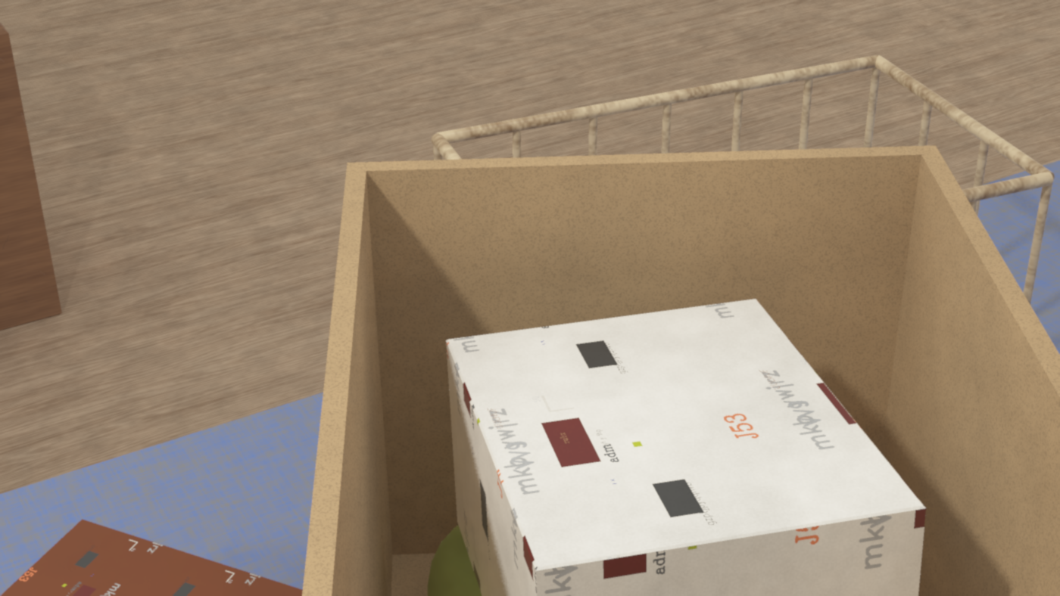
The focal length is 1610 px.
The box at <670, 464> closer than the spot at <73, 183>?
yep
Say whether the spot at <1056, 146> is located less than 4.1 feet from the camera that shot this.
nope
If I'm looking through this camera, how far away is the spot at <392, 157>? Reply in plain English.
Approximately 10 feet.
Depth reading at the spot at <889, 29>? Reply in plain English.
Roughly 12 feet from the viewpoint.
